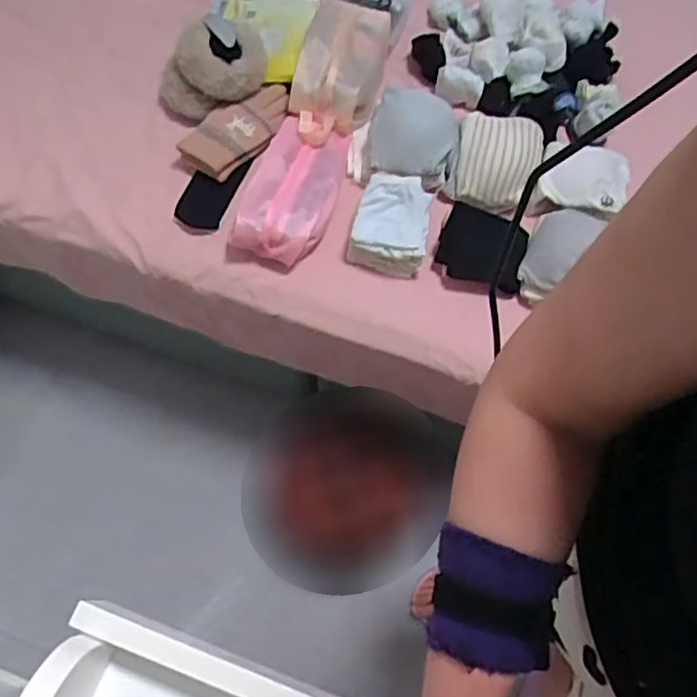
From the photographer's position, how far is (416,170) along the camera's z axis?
952mm

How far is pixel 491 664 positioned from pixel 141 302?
92.4cm

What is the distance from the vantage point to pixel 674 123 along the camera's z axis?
0.968 meters

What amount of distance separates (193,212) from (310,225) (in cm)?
20.0

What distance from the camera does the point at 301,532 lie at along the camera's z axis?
4.437 ft

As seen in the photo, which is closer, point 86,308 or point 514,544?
point 514,544

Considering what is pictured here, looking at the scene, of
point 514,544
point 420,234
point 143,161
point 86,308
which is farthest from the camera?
point 86,308

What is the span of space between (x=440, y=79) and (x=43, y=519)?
3.884 feet

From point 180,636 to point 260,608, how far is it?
18.6 centimetres

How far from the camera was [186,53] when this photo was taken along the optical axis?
3.106 ft

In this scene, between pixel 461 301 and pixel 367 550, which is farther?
pixel 367 550

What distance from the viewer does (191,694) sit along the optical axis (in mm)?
484

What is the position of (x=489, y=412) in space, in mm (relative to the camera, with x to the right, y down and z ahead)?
(85, 39, 392)

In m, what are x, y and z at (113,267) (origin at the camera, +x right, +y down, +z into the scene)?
(-0.369, -0.127, 1.024)

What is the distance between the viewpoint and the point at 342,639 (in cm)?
144.1

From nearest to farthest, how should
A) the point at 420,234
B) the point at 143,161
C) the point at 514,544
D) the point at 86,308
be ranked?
the point at 514,544
the point at 420,234
the point at 143,161
the point at 86,308

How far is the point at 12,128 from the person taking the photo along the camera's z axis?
3.272 ft

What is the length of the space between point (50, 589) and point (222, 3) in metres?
1.219

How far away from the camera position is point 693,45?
1051 millimetres

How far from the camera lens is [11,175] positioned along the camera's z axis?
100.6 centimetres

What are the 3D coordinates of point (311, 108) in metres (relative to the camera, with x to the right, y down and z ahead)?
(-0.056, -0.361, 0.979)

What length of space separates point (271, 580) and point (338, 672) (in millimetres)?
252

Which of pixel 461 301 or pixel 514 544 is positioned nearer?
pixel 514 544
